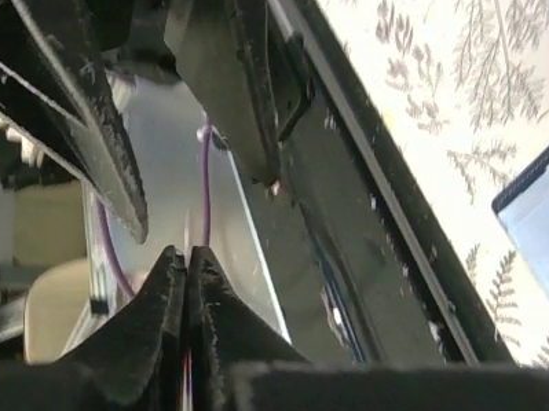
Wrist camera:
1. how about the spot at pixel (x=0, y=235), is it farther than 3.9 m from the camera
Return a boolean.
False
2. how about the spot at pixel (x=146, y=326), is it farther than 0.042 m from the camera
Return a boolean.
True
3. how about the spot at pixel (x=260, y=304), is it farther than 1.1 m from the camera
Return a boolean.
False
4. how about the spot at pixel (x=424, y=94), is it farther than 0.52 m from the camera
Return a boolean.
False
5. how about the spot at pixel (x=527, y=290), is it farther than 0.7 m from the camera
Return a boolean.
False
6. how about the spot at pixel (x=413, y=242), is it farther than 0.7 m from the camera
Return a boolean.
False
